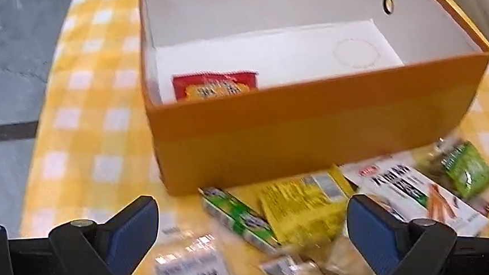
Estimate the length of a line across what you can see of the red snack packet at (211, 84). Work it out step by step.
Physical size: about 8.6 cm
Edge pixels: (174, 88), (257, 80)
Apparent size = sqrt((257 - 174)^2 + (88 - 80)^2) = 83 px
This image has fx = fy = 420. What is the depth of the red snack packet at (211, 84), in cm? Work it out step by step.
Depth = focal length * physical size / apparent size = 420 * 8.6 / 83 = 43.5 cm
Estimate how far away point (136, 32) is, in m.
0.523
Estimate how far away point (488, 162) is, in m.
0.379
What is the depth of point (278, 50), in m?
0.496
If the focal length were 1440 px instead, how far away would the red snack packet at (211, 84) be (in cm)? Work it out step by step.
Depth = focal length * physical size / apparent size = 1440 * 8.6 / 83 = 149.2 cm
